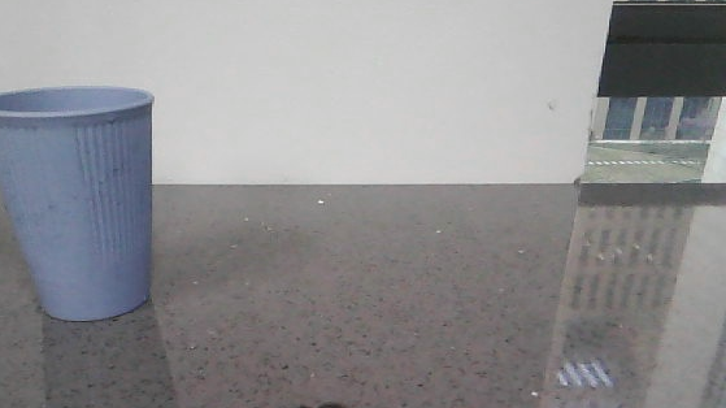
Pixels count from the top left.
What is the longest dimension of the pale blue ribbed cup?
A) 3in
B) 2in
C) 5in
D) 8in
C

